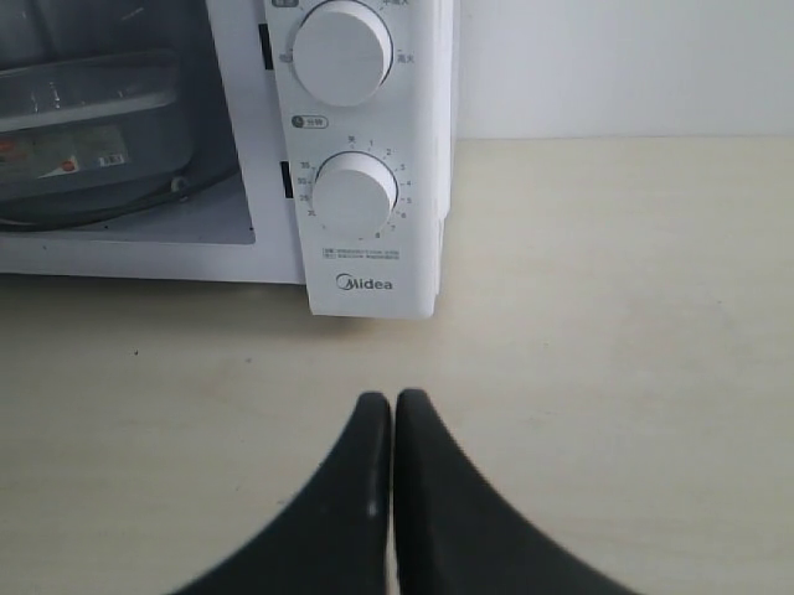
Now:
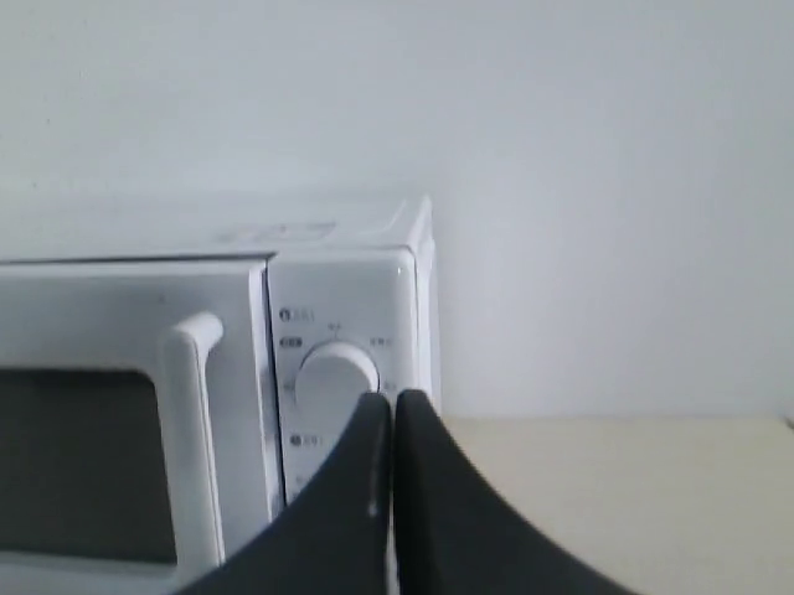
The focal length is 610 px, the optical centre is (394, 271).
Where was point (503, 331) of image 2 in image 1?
[531, 37]
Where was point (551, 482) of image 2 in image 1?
[565, 198]
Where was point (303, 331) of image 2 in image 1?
out of view
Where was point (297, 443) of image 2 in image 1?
[299, 124]
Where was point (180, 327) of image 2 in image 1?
out of view
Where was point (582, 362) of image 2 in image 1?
[615, 76]
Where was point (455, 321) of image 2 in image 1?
[478, 24]
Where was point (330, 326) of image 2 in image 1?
out of view
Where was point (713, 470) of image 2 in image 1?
[737, 189]
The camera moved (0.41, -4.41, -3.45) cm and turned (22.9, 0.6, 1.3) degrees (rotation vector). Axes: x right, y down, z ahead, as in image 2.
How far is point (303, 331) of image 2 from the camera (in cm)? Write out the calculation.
Match in image 1: out of view, so can't triangulate
Depth by eye ≈ 33.8 cm
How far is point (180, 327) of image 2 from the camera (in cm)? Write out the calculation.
Match in image 1: out of view, so can't triangulate
Depth by eye ≈ 29.9 cm
